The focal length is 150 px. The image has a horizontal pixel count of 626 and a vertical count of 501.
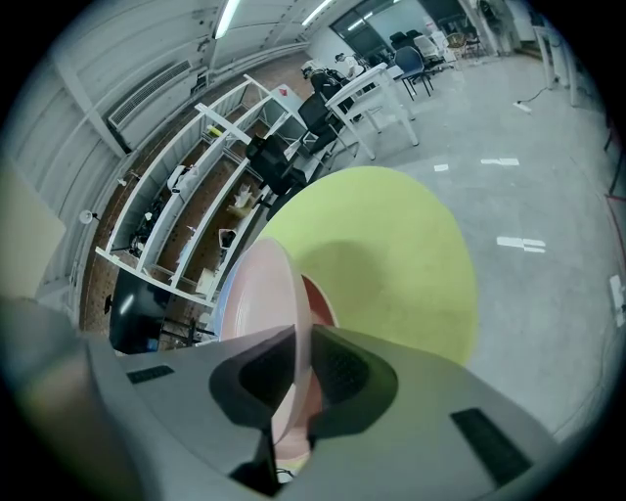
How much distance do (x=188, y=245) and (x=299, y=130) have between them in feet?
8.06

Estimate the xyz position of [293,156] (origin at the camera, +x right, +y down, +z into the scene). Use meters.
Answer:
(-0.299, -1.856, 2.498)

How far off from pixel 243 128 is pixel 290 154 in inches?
39.23

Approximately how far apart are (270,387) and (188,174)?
1.89 m

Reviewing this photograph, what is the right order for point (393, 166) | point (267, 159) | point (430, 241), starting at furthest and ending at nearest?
point (267, 159) > point (393, 166) > point (430, 241)

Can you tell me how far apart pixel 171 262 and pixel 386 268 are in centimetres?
250.4

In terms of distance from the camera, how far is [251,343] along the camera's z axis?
74 mm

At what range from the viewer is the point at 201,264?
189.3 centimetres

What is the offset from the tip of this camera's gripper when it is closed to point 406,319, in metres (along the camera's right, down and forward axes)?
(0.093, 0.005, 0.005)

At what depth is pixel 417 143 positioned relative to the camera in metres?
1.01

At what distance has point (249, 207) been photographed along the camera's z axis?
1.68m

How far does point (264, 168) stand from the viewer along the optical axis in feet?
5.04

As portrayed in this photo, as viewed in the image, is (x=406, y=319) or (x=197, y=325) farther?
(x=197, y=325)

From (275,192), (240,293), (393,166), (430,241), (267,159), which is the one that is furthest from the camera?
(275,192)

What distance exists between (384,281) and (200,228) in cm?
175.3

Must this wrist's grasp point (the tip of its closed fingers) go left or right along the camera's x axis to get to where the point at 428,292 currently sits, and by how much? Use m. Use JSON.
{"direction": "right", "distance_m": 0.111}

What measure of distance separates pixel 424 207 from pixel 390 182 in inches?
3.09

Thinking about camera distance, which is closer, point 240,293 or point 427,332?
point 427,332

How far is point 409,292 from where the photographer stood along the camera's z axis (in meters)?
0.12

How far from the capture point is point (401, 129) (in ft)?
4.19

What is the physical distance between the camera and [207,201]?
185.3 centimetres

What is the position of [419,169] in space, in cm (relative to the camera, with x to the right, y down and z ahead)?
(88.7, -68.3, 94.3)

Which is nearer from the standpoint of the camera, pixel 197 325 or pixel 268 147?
pixel 268 147

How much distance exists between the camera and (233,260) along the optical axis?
2166 mm

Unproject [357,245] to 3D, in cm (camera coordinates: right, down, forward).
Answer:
(6.3, -1.2, 18.9)

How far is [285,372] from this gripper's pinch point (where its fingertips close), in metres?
0.04

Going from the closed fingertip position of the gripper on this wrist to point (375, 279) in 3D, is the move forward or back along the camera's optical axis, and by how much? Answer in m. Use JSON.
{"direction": "forward", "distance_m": 0.045}
